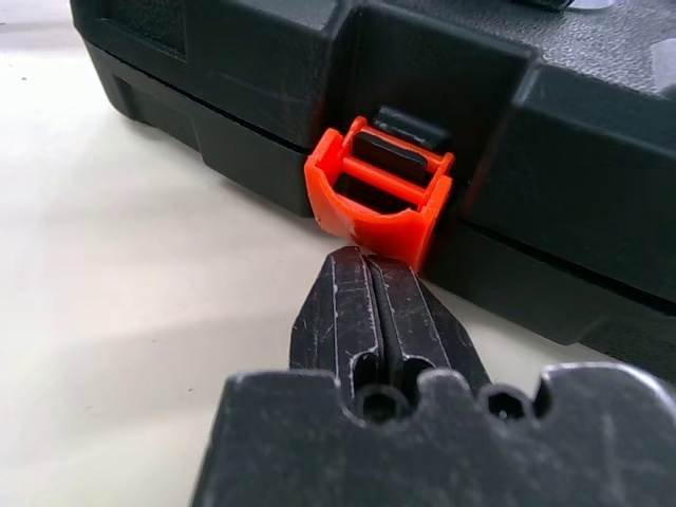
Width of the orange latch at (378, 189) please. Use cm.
2.8 cm
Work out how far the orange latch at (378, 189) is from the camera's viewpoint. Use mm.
88 mm
